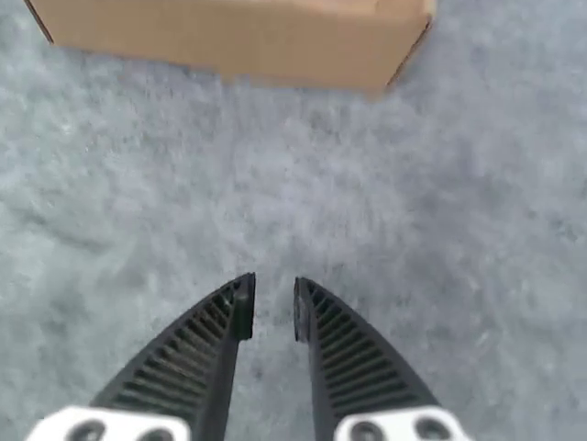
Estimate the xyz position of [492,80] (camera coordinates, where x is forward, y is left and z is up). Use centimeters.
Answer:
(22.2, -10.1, 7.5)

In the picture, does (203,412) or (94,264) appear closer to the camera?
(203,412)

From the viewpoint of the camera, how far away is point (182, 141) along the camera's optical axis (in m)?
0.19

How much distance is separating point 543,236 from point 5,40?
0.27 meters

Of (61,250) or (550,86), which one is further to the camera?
(550,86)

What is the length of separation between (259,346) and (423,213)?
3.78 inches

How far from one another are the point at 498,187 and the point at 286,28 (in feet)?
0.41

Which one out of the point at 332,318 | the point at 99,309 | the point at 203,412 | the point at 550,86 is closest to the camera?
the point at 203,412

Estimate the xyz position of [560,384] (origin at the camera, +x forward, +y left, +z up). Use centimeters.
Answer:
(18.0, -11.3, -7.1)

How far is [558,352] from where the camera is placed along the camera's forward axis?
184 millimetres

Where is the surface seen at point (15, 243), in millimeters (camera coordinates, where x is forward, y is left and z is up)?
(166, 115, -9)

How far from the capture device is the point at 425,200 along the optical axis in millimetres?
197

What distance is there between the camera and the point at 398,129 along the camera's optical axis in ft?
0.68

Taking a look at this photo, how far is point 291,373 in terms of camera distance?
0.541 ft

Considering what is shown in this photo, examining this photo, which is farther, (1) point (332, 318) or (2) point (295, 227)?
(2) point (295, 227)

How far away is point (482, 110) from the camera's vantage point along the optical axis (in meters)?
0.22

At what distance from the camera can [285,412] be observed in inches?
6.33

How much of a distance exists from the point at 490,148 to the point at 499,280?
0.220 feet

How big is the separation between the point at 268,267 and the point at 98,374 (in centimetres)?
7.5

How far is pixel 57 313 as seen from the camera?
0.16m

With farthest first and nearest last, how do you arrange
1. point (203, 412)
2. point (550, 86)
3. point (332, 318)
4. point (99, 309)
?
point (550, 86) > point (99, 309) > point (332, 318) > point (203, 412)

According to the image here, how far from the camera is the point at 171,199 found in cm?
17.9

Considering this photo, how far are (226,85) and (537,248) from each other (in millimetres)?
167
